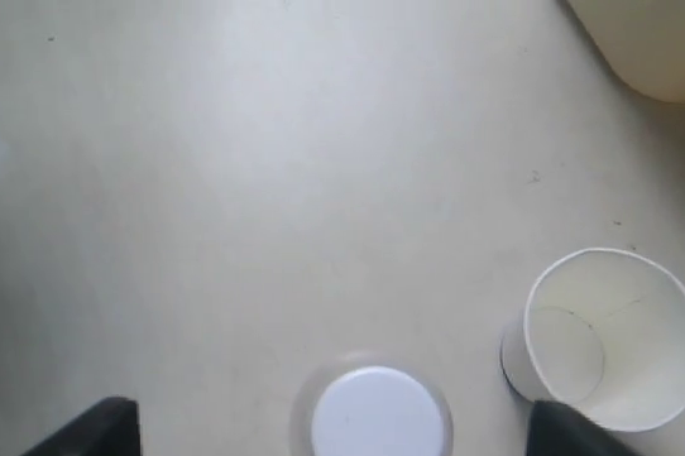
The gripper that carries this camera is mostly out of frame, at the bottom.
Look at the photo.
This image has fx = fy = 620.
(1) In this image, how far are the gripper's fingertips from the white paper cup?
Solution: 24.5 centimeters
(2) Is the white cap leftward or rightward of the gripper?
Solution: right
